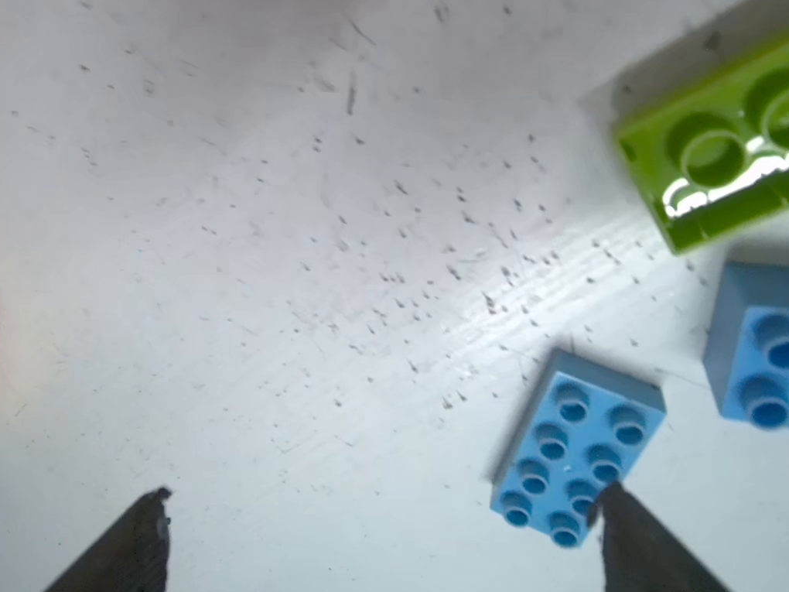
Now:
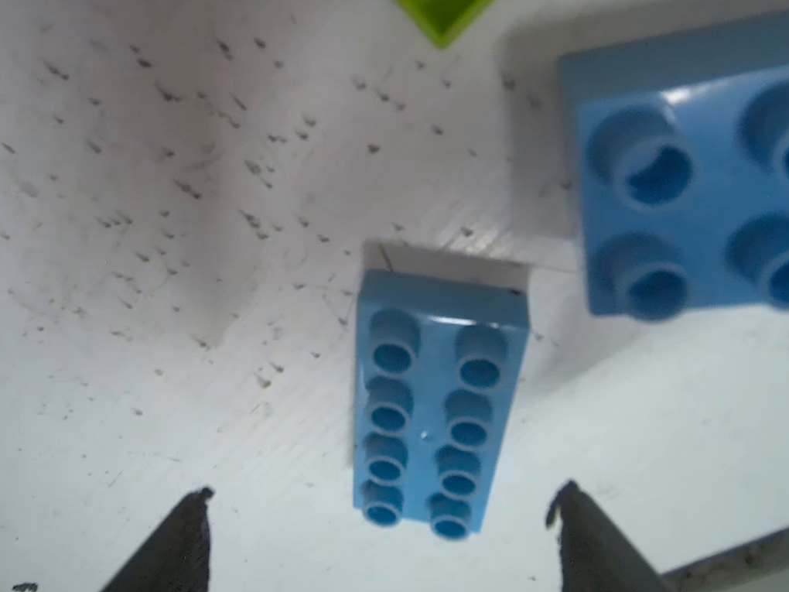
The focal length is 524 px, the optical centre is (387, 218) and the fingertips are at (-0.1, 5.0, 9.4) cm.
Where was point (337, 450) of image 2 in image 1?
[480, 465]
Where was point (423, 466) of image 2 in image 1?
[557, 490]
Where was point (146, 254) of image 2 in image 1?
[403, 303]
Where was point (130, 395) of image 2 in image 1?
[338, 390]
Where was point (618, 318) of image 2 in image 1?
[741, 423]
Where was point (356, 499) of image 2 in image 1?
[494, 503]
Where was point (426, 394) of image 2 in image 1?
[577, 440]
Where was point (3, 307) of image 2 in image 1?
[276, 310]
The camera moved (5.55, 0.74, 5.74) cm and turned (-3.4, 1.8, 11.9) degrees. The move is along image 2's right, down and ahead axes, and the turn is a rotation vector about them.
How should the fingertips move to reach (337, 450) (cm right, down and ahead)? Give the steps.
Match in image 1: (480, 465)
Lens distortion: small
With the camera's turn undone = (480, 465) rotated by (3.4, -1.8, -11.9) degrees = (505, 405)
Disparity in x = 505 - 337 = 168 px
Pixels from centre = 505 - 387 = 118 px
Depth = (focal length * move right - pixels from centre * move ahead) / disparity = (524 * 5.55 - 118 * 5.74) / 168 = (2908.2 - 677.32) / 168 = 2230.88 / 168 = 13.3 cm
Right of the camera ≈ -1.3 cm
Down from the camera ≈ 5.5 cm
From the fingertips = (right, down, depth) - fingertips = (-1.3, 5.5, 13.3) - (-0.1, 5.0, 9.4) = (-1.2, 0.5, 3.9) cm
Would closing now pinch that exact spot? no
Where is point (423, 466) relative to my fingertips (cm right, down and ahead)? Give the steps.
Match in image 1: (557, 490)
Lens distortion: small
With the camera's turn undone = (557, 490) rotated by (3.4, -1.8, -11.9) degrees = (582, 412)
Disparity in x = 582 - 423 = 159 px
Pixels from centre = 582 - 387 = 195 px
Depth = (focal length * move right - pixels from centre * move ahead) / disparity = (524 * 5.55 - 195 * 5.74) / 159 = (2908.2 - 1119.3) / 159 = 1788.9 / 159 = 11.3 cm
Right of the camera ≈ 0.8 cm
Down from the camera ≈ 5.0 cm
From the fingertips = (right, down, depth) - fingertips = (0.8, 5.0, 11.3) - (-0.1, 5.0, 9.4) = (0.9, 0.0, 1.9) cm
Would closing now pinch that exact spot? no
